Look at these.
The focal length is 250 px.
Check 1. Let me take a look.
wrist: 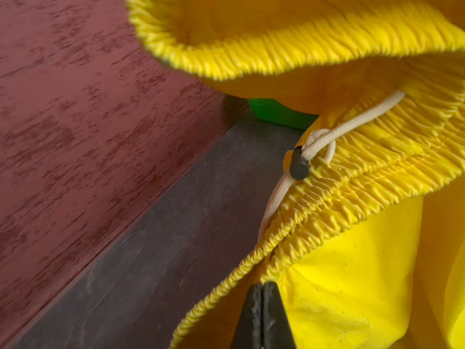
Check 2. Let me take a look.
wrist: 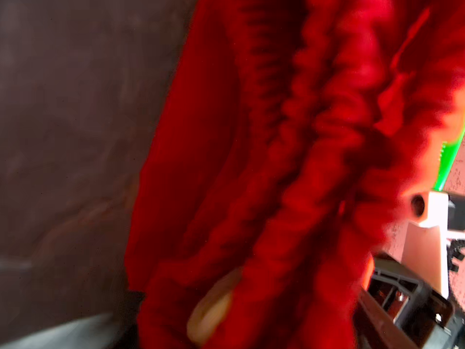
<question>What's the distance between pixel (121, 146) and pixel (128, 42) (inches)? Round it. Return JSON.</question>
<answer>{"value_in": 1}</answer>
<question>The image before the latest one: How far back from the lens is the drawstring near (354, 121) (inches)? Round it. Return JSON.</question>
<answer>{"value_in": 4}</answer>
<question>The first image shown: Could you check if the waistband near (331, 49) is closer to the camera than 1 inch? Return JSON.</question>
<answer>{"value": false}</answer>
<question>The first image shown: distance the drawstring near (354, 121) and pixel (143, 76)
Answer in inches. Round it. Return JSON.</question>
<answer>{"value_in": 18}</answer>
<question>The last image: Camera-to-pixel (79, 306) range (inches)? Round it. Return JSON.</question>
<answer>{"value_in": 3}</answer>
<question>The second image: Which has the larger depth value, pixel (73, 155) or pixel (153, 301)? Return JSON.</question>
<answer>{"value": "pixel (153, 301)"}</answer>
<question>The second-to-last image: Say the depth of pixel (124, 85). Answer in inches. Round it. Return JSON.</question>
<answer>{"value_in": 17}</answer>
